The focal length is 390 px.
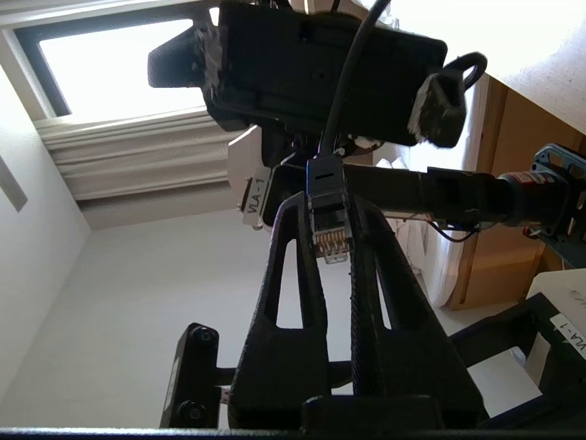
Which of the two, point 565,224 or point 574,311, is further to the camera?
point 565,224

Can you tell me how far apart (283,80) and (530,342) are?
291 millimetres

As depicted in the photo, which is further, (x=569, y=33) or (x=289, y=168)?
(x=569, y=33)

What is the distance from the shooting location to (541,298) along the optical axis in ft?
1.052

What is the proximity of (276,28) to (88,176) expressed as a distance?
314.0cm

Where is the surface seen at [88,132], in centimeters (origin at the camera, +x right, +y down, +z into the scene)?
(-144.4, -61.7, 277.1)

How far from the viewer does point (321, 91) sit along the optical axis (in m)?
0.197

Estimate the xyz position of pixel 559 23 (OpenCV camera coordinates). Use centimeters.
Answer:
(34.0, -25.1, 49.4)

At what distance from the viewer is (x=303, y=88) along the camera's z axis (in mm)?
198

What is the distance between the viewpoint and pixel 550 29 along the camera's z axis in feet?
1.675

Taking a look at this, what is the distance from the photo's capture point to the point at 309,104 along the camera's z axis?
0.201 meters

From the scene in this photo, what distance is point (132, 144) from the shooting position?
2.868 m

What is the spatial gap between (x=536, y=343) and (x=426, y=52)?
0.848 ft

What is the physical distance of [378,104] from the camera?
0.657 ft

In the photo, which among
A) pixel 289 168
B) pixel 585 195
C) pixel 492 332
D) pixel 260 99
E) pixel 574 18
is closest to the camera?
pixel 260 99

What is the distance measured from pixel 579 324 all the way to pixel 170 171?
9.688 ft

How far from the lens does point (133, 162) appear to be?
2.923m

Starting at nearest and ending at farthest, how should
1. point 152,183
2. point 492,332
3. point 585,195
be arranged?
point 492,332 → point 585,195 → point 152,183

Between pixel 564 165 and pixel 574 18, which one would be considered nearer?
pixel 574 18

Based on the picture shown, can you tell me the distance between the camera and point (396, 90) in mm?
194

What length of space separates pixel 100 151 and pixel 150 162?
0.353 metres

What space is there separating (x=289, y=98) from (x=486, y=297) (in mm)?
1984

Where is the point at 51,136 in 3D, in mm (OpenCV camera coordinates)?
(-1693, -584, 2753)
